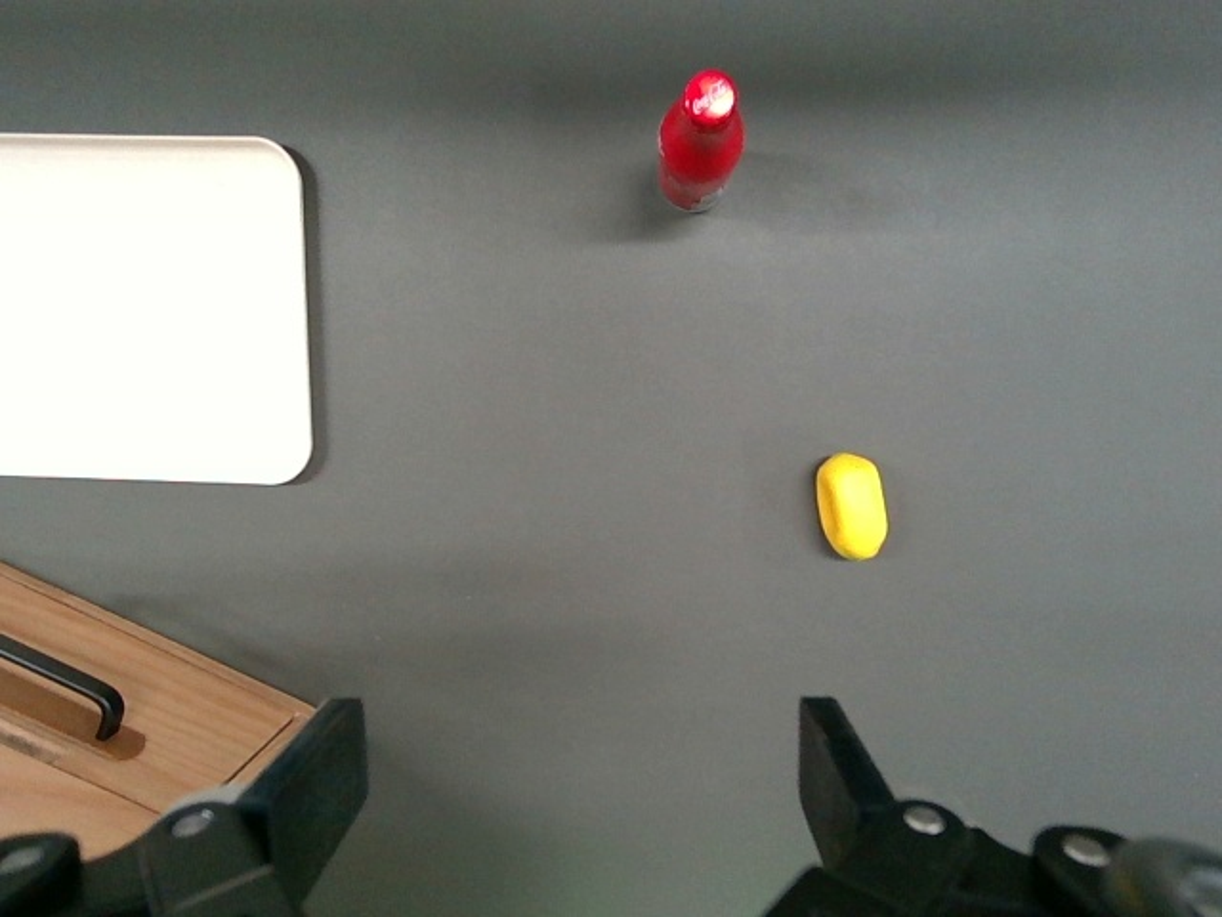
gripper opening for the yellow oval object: 4.6 cm
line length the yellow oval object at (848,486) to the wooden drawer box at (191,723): 50.1 cm
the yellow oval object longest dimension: 8.0 cm
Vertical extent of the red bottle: 17.2 cm
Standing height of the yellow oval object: 4.5 cm
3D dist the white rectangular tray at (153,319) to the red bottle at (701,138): 44.9 cm
